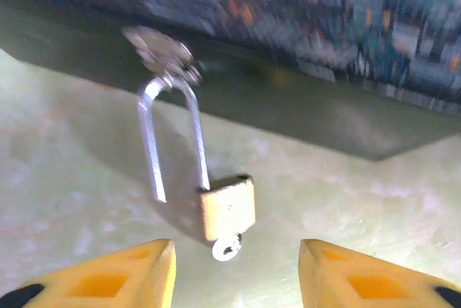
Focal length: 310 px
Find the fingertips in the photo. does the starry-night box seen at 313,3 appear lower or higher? higher
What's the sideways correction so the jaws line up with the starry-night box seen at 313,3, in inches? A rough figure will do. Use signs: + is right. 1
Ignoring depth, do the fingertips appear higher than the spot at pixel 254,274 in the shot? yes
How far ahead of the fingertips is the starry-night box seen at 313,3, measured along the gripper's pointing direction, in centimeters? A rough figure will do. 4
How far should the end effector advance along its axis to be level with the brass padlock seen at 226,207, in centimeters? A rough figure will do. 5
